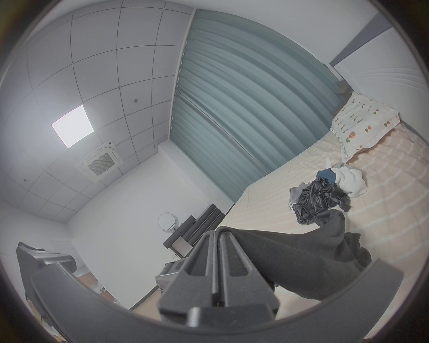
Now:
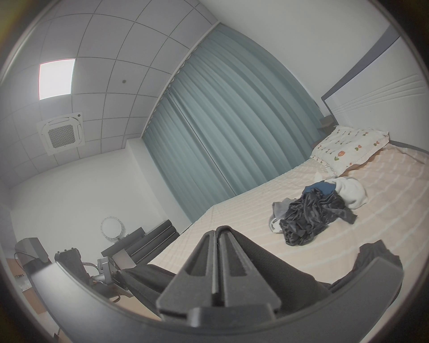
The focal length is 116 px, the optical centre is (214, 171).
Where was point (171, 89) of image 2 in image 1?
[180, 88]
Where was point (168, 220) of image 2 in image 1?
[213, 204]
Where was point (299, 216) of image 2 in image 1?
[306, 202]
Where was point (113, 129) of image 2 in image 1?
[143, 141]
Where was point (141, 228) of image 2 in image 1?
[191, 216]
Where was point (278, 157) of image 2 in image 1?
[301, 130]
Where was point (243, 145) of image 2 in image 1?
[264, 124]
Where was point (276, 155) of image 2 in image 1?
[298, 128]
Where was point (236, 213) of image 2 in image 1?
[267, 194]
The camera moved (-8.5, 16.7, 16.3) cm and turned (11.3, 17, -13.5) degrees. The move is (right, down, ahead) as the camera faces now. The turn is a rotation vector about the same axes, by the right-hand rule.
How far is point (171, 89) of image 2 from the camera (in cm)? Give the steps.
Same point in image 1: (180, 88)
Lens distortion: too large to triangulate
Depth by eye ≈ 198.9 cm
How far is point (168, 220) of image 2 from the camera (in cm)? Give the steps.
Same point in image 1: (213, 204)
Lens distortion: too large to triangulate
Depth by eye ≈ 256.9 cm
